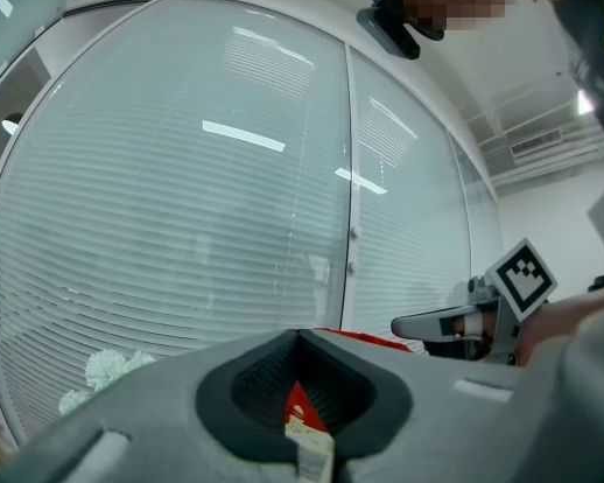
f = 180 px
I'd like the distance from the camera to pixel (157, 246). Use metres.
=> Around 0.284 metres.
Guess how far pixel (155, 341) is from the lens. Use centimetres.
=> 25.2 centimetres or so.
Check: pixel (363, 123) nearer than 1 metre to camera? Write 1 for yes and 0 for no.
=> 1
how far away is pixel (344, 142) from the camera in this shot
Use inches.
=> Estimated at 20.8 inches.
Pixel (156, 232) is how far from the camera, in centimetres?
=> Its depth is about 28.6 centimetres.
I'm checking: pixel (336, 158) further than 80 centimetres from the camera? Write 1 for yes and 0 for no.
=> 0
